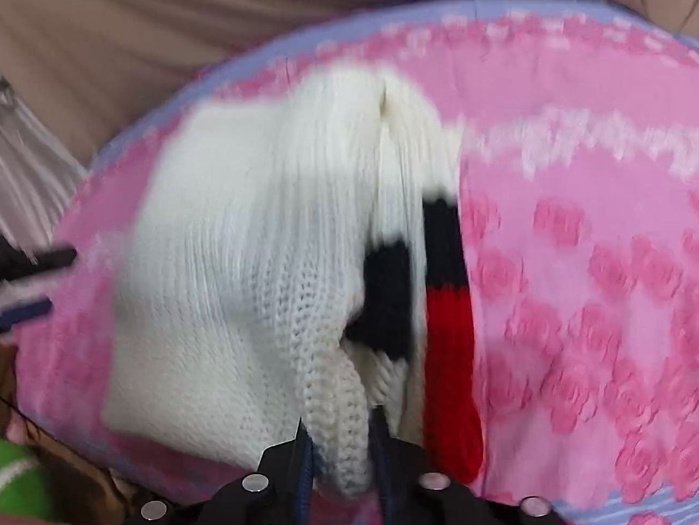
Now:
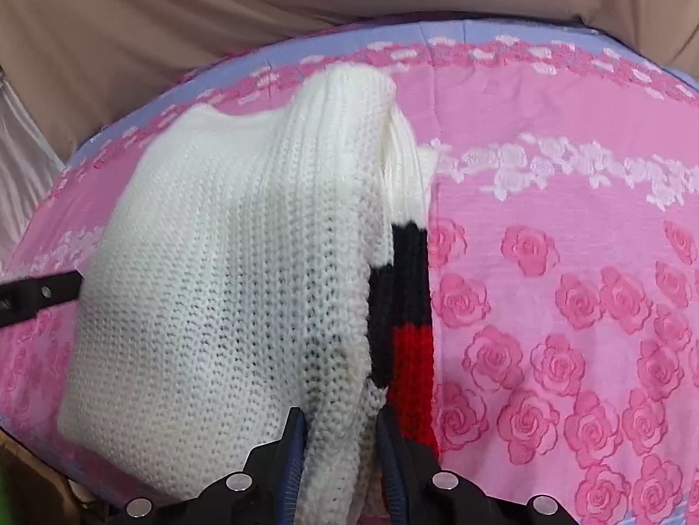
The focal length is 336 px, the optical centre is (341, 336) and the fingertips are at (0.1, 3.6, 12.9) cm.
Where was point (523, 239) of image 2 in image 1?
[554, 211]
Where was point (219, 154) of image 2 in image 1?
[231, 149]
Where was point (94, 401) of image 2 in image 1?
[135, 395]
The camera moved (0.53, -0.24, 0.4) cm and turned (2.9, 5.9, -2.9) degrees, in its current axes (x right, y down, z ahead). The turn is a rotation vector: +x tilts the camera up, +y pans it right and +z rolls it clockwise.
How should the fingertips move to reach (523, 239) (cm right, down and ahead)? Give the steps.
Same point in image 1: (554, 211)
Lens distortion: too large to triangulate
Depth by eye ≈ 17.3 cm
Right of the camera ≈ 10.9 cm
Down from the camera ≈ -5.8 cm
Offset = (right, down, depth) - fingertips = (10.9, -5.8, 17.3) - (0.1, 3.6, 12.9) = (10.8, -9.4, 4.4) cm
Between the fingers? no
